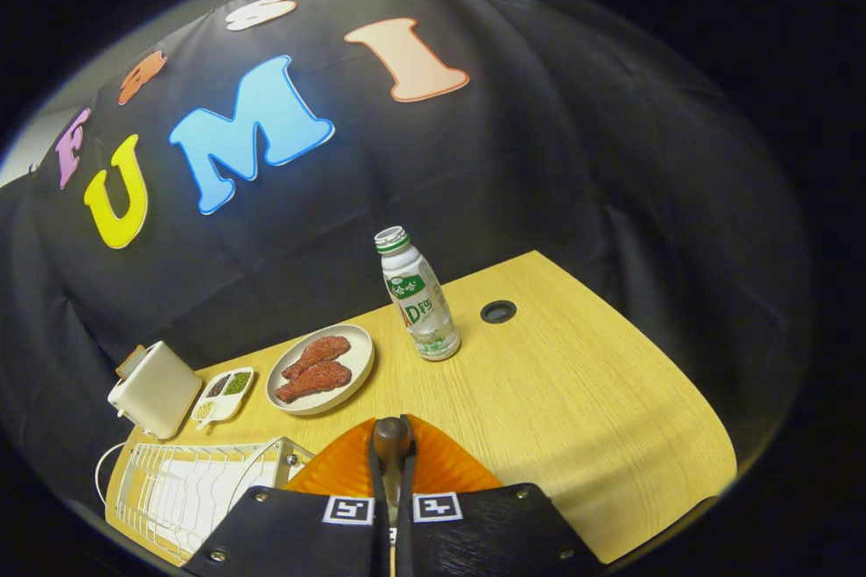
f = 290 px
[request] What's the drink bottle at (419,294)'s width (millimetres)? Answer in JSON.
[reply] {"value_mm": 55}
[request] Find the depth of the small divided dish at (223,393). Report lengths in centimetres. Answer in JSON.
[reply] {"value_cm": 49}
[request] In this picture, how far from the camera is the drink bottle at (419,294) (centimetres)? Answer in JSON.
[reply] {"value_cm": 30}
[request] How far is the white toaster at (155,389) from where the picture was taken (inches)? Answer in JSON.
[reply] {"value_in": 17}
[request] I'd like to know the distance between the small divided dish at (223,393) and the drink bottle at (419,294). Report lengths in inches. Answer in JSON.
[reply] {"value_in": 19}
